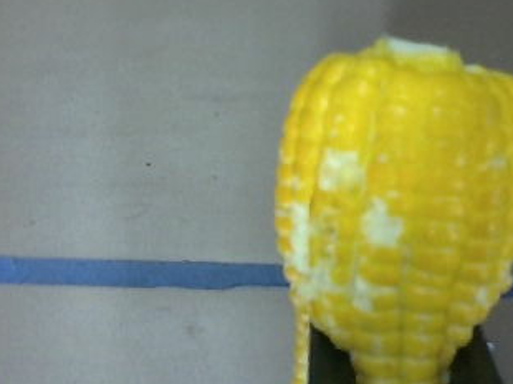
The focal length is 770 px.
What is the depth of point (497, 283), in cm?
16.6
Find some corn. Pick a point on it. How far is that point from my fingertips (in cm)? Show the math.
Where the fingertips would meet: at (391, 362), depth ≈ 16.0 cm
Corn: at (406, 174), depth ≈ 15.5 cm
Ahead = object depth - fingertip depth = 15.5 - 16.0 = -0.5 cm
Right of the fingertips ≈ 0.3 cm
Down from the fingertips ≈ -4.0 cm
Straight-line distance = √(ahead² + right² + down²) = √((-0.5)² + 0.3² + (-4.0)²) = 4.0 cm
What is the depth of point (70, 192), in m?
0.269
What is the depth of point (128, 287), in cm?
27.3
